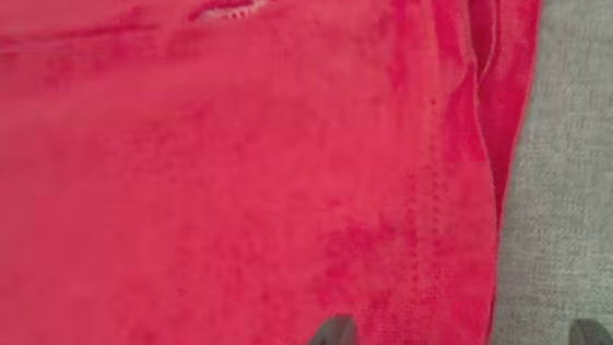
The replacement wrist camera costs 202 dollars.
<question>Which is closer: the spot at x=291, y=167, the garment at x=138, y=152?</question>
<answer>spot at x=291, y=167</answer>
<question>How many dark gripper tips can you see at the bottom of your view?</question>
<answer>Two gripper tips.</answer>
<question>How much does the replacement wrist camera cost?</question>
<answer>The replacement wrist camera costs 202 dollars.</answer>
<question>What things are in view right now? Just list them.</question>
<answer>Red fabric, grey woven surface, gripper tips.</answer>
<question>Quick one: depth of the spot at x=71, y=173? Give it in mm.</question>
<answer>167</answer>
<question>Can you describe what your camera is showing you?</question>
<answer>A bright red piece of fabric with stitched seams lies on a grey woven surface, with dark gripper tips just visible along the bottom edge.</answer>
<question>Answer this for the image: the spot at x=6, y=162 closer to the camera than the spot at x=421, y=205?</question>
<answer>No.</answer>
